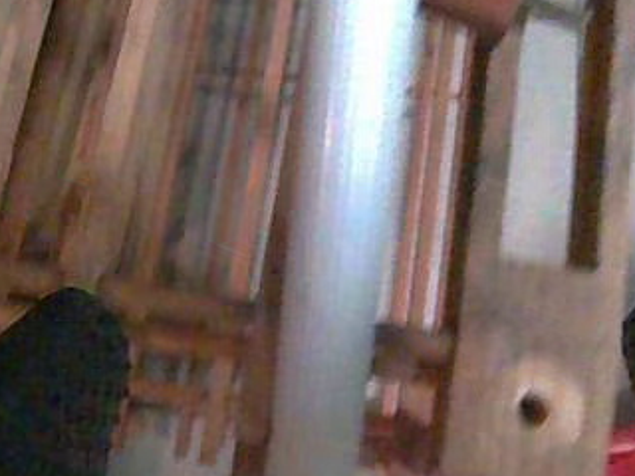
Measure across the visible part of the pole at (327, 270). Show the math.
Actual size: about 1.8 cm
Endpoints: (287, 266), (381, 277)
Apparent size = sqrt((381 - 287)^2 + (277 - 266)^2) = 95 px
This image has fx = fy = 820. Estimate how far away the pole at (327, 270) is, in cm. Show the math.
Distance from the camera = focal length * actual size / apparent size = 820 * 1.8 / 95 = 15.5 cm
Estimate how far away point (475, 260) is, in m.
0.178
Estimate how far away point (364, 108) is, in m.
0.144
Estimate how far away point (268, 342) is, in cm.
17.6
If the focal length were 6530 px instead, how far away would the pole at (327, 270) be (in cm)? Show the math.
Distance from the camera = focal length * actual size / apparent size = 6530 * 1.8 / 95 = 123.7 cm
